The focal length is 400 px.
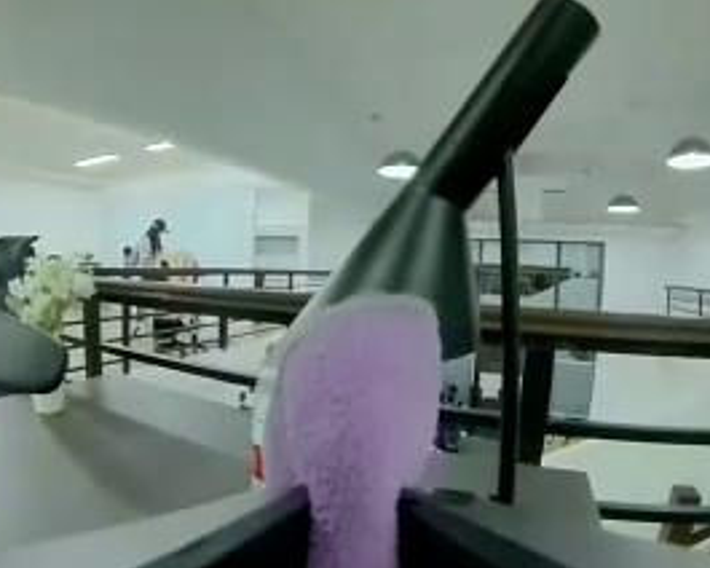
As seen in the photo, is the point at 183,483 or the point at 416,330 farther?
the point at 183,483

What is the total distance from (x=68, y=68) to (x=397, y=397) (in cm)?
336.6

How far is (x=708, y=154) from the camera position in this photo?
2.94 m

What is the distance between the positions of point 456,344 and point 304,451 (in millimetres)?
143

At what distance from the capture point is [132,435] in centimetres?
68.4

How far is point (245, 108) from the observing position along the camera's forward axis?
372.2cm

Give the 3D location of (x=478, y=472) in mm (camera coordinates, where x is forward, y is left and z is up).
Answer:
(620, -205, -316)

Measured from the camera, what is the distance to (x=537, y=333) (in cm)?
71.8

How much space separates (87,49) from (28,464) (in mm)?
2966

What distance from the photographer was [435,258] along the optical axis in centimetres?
22.5

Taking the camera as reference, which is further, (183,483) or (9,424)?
(9,424)

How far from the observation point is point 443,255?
0.23 metres

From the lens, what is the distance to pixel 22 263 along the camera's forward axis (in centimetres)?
105.4

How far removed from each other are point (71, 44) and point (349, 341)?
3.30 m

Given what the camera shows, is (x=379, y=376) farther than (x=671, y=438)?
No

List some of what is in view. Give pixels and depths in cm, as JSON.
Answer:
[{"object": "cloth", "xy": [357, 389], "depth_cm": 10.2}]

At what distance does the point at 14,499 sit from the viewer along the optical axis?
1.402 feet

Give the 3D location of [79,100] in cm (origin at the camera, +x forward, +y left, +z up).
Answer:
(250.7, 205.9, 137.1)
